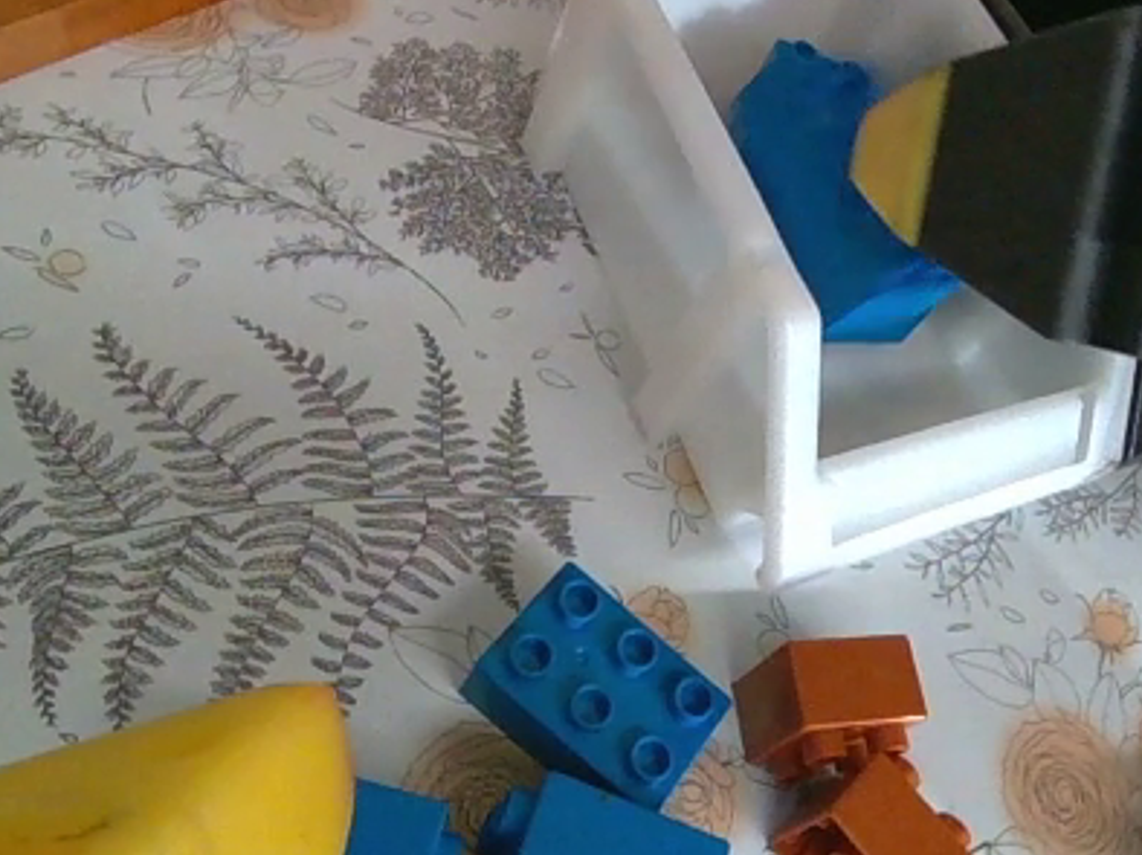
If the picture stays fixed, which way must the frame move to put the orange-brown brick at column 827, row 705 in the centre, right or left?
right
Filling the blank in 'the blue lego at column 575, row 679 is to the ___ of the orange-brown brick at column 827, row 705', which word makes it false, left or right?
right
